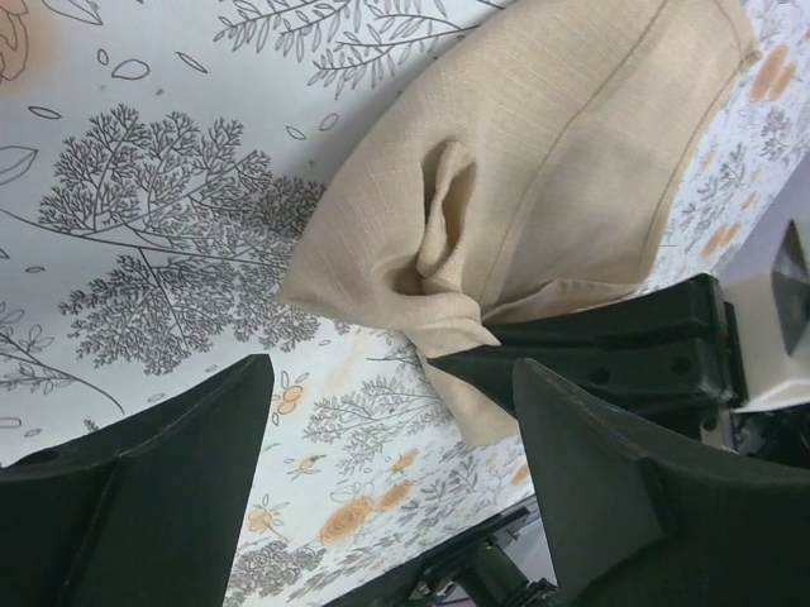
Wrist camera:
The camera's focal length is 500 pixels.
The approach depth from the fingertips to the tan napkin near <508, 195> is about 11.0 cm.
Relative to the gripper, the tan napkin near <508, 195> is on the right.
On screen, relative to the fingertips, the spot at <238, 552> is lower.
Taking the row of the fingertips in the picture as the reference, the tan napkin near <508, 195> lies above it.
